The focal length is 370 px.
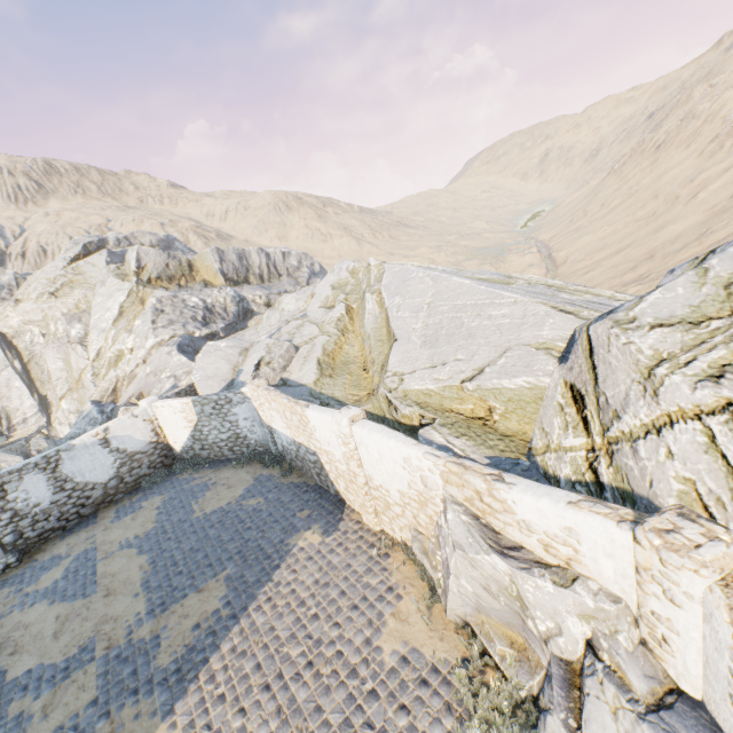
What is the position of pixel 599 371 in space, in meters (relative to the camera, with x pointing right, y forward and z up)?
(3.85, 6.05, -0.09)

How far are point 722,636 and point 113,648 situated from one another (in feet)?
35.5

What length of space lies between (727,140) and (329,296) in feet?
182

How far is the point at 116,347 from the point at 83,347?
395 inches

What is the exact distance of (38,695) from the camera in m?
7.59

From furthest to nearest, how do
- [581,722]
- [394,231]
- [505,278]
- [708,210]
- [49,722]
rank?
1. [394,231]
2. [708,210]
3. [505,278]
4. [49,722]
5. [581,722]

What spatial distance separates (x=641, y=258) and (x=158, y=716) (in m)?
45.3

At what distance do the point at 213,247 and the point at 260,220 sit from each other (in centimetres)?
5009

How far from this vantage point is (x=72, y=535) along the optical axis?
1330cm

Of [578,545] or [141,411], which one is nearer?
[578,545]

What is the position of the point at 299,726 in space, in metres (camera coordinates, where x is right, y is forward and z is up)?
(-1.07, 5.84, -5.74)

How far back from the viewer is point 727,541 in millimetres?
3510

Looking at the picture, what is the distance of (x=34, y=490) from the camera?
1312cm

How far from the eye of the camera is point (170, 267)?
33.9 metres

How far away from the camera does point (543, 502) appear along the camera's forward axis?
4930 millimetres

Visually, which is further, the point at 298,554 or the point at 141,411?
the point at 141,411

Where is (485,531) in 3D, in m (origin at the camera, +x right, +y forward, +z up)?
(1.88, 5.82, -2.63)

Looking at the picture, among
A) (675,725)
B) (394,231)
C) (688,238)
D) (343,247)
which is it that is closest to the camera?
(675,725)

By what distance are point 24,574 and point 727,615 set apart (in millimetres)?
17177

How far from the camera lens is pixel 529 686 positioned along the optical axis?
209 inches

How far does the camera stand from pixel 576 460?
6348 mm

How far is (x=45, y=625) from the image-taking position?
9.41 metres
